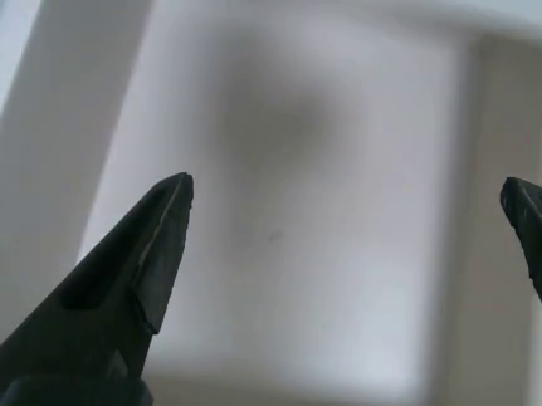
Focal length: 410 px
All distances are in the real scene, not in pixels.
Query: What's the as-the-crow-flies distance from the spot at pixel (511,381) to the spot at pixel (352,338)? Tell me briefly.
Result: Straight line: 12.3 cm.
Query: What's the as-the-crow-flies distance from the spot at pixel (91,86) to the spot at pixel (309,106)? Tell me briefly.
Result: Straight line: 17.8 cm.
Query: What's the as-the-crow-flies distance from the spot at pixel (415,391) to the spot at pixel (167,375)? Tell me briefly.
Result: Straight line: 19.7 cm.
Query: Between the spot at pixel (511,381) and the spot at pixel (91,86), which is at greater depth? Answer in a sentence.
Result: I think the spot at pixel (91,86).
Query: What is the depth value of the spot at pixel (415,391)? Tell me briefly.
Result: Somewhere near 32.7 cm.
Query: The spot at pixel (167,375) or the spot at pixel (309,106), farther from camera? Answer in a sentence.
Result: I think the spot at pixel (309,106).
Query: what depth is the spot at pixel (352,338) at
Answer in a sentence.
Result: It's about 33.3 cm away.
